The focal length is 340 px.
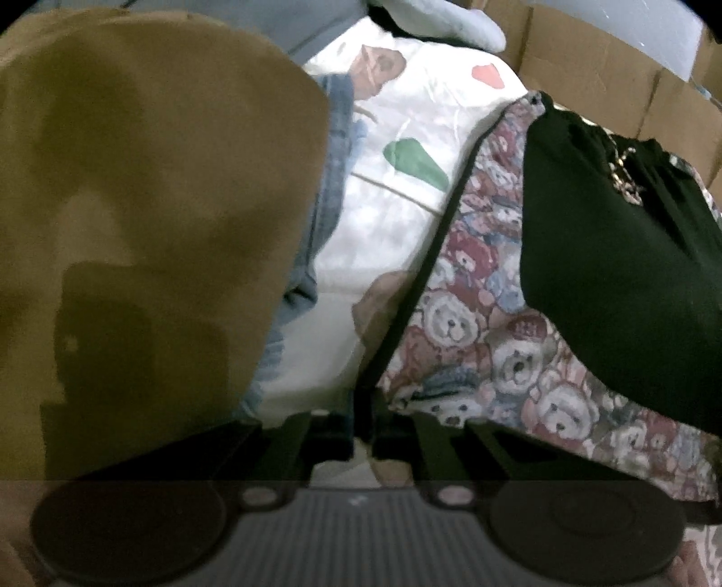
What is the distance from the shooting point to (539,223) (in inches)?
9.50

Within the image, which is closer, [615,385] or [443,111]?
[615,385]

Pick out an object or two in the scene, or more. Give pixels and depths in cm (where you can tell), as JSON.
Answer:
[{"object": "teddy-bear print garment", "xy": [474, 334], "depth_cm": 18.7}, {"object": "brown cloth", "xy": [149, 226]}, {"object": "black ribbed panel", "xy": [609, 271], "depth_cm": 21.4}, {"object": "white printed quilt", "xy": [406, 113], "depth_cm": 31.6}]

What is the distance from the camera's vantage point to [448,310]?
0.628 feet

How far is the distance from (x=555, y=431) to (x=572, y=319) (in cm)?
8.0

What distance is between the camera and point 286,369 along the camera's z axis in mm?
182

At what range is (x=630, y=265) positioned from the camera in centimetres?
21.8

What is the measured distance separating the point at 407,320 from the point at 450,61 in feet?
1.364

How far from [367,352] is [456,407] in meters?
0.059

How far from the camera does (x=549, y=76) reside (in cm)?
47.7

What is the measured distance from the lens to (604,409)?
16.0 centimetres

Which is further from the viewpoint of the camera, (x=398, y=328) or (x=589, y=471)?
(x=398, y=328)

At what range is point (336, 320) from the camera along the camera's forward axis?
0.648ft

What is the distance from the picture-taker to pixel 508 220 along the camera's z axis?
0.240 meters

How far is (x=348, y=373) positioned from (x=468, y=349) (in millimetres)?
69

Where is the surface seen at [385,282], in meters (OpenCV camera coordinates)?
(0.017, -0.021, 0.210)

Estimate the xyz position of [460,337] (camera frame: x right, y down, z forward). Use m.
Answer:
(0.058, 0.012, 0.185)

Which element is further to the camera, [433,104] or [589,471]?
[433,104]
